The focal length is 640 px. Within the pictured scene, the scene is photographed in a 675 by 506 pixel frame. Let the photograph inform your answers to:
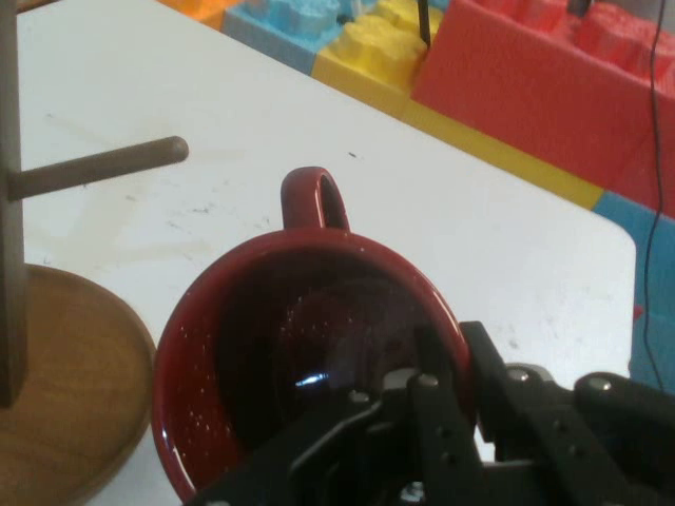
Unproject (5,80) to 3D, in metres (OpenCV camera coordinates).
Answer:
(-0.101, -0.052, 0.195)

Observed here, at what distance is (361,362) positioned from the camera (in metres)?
0.226

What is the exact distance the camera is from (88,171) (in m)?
0.217

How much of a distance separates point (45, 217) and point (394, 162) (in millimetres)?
292

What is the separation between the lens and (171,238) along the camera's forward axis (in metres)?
0.422

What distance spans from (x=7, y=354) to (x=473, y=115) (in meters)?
0.701

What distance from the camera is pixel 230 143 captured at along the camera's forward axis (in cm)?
51.5

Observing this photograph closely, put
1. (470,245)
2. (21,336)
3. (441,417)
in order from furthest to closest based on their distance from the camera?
1. (470,245)
2. (21,336)
3. (441,417)

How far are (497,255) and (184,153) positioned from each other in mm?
351

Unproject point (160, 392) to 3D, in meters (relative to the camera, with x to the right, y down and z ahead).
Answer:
(-0.049, 0.039, 0.176)

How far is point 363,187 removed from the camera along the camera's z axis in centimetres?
52.6

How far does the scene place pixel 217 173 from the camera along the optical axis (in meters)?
0.484

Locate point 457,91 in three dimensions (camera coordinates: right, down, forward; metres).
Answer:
(0.157, -0.213, 0.845)

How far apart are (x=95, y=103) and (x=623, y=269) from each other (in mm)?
456

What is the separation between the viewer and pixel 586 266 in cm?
54.0

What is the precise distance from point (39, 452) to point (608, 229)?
0.503 m

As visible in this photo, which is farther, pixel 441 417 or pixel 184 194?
pixel 184 194

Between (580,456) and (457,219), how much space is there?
43.9 centimetres

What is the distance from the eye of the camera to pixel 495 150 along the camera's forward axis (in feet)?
2.835

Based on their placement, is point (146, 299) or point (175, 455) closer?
point (175, 455)

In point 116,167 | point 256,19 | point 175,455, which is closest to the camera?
point 175,455

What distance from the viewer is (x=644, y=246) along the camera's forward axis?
2.852 feet

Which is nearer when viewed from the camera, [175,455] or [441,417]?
[441,417]
